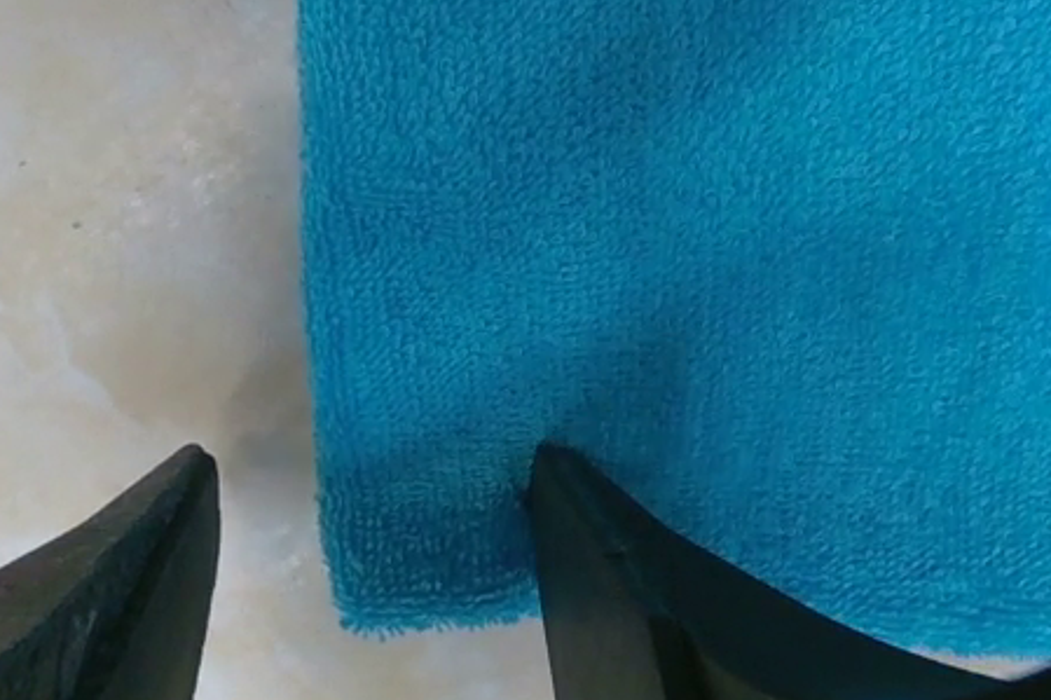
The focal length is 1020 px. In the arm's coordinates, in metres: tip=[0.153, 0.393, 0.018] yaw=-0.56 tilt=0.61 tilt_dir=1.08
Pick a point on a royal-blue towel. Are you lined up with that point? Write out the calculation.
Royal-blue towel: pixel (848, 71)
Going straight down, the gripper lands at: (378, 464)
Offset right in the picture ≈ 0.057 m
Offset up in the picture ≈ 0.057 m
Picture right, in the arm's axes = (cos(yaw), sin(yaw)) = (cos(-0.56), sin(-0.56)) = (0.847, -0.531)
Picture up, in the arm's axes = (-sin(yaw), cos(yaw)) = (0.531, 0.847)
Move = offset right * picture right + offset up * picture up = 0.057 * (0.847, -0.531) + 0.057 * (0.531, 0.847) = (0.079, 0.018) m
Goal = tip + move = (0.153, 0.393) + (0.079, 0.018) = (0.232, 0.411) m
Distance to move = sqrt(0.079^2 + 0.018^2) = 0.081 m
Lined up (within 0.02 m)? 0.081 >= 0.02, so no
